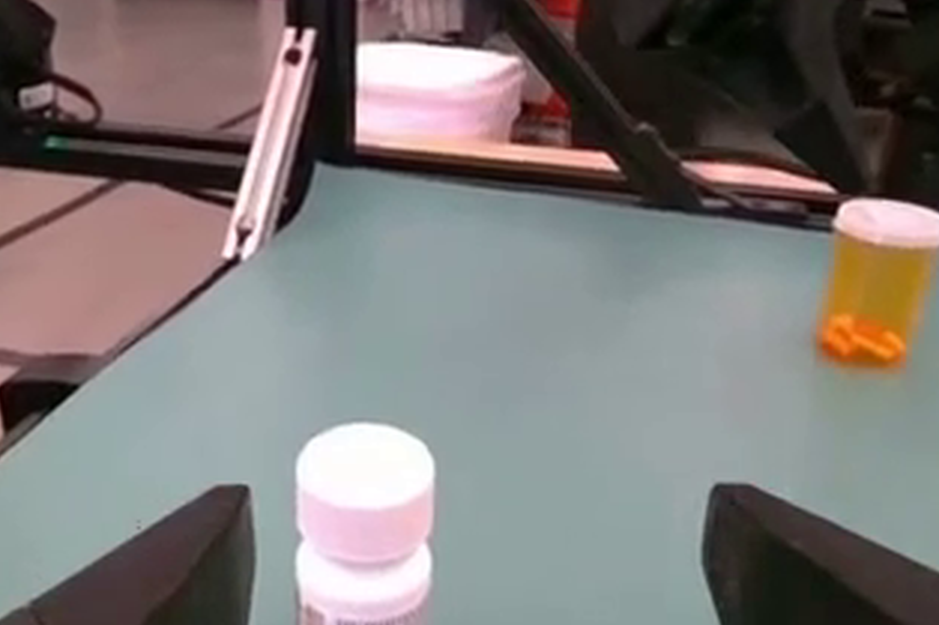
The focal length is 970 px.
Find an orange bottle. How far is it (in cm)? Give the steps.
Position in the image: (886, 285)
Endpoints: (868, 362), (895, 200)
Apparent size = sqrt((895 - 868)^2 + (362 - 200)^2) = 164 px
True size ≈ 7.3 cm
Distance from the camera = focal length * true size / apparent size = 970 * 7.3 / 164 = 43.2 cm
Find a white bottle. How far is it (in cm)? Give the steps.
Position in the image: (363, 569)
Endpoints: (297, 565), (432, 565)
Apparent size = 432 - 297 = 135 px
True size ≈ 3.4 cm
Distance from the camera = focal length * true size / apparent size = 970 * 3.4 / 135 = 24.4 cm
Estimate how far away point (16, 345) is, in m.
2.22
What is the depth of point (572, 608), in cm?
28.8
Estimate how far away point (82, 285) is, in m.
2.52
